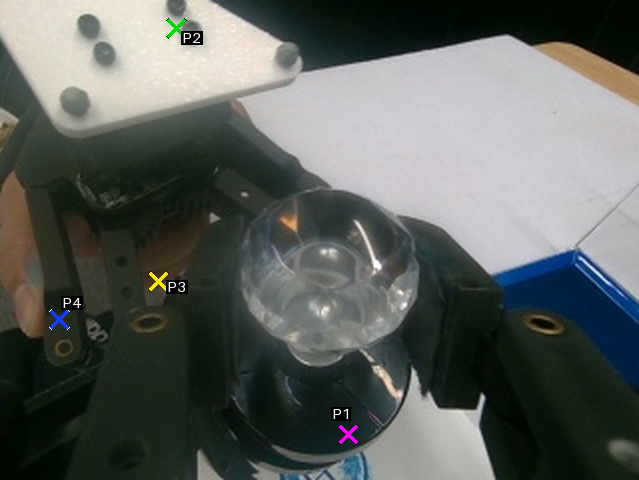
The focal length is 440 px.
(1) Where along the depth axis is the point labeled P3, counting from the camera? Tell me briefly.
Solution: Somewhere near 7.2 in.
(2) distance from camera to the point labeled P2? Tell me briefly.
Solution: Roughly 4.2 in.
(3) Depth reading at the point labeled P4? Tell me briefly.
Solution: Estimated at 4.8 in.
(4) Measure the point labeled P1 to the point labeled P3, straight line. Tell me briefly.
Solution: Estimated: 4.7 in.
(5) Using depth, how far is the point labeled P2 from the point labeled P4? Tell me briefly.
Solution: Just about 3.5 in.
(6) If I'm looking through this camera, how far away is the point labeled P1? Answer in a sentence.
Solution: The depth is 3.6 in.
